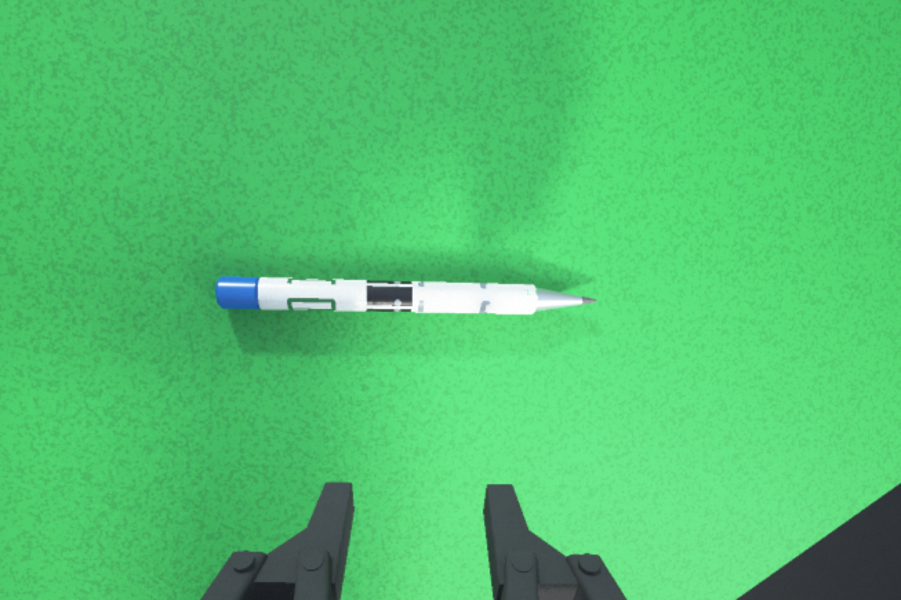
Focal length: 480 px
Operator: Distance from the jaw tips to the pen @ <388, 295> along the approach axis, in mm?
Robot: About 53 mm, forward only.
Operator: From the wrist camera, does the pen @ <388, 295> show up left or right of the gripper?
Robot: Looks like left.
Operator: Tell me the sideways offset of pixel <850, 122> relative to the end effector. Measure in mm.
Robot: Looks like 164 mm to the right.
